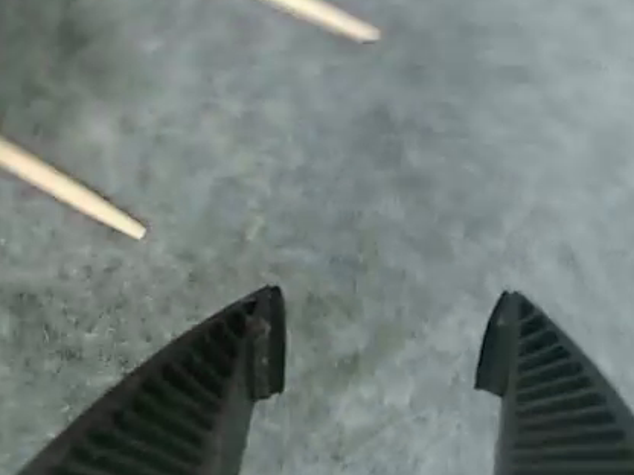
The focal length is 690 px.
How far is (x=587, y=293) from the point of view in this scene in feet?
0.964

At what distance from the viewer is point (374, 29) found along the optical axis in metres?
0.224

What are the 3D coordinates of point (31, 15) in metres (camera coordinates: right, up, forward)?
(-0.074, 0.058, 0.178)

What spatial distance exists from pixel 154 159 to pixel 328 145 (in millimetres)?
57

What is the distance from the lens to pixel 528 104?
0.260 m

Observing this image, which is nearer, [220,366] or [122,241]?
[220,366]

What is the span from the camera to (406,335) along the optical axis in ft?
0.839

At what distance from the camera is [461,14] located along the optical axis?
0.783 ft

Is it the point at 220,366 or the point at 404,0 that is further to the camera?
the point at 404,0

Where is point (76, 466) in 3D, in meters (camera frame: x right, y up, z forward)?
(-0.029, -0.028, 0.087)

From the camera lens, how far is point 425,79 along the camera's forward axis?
237 millimetres

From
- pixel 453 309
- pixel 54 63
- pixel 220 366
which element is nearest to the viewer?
pixel 220 366

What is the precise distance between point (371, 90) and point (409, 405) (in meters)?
0.118

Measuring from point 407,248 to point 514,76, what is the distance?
0.250 feet

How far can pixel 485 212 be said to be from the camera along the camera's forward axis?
0.261m

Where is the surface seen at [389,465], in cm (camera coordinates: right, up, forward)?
(2.7, -8.4, 26.4)

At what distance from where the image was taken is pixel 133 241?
0.204m

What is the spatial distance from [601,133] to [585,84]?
2.2cm

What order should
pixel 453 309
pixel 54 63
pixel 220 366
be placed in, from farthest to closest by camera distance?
1. pixel 453 309
2. pixel 54 63
3. pixel 220 366

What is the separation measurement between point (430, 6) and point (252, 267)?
10.7 centimetres

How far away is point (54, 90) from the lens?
0.605 ft

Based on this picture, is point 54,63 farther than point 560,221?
No
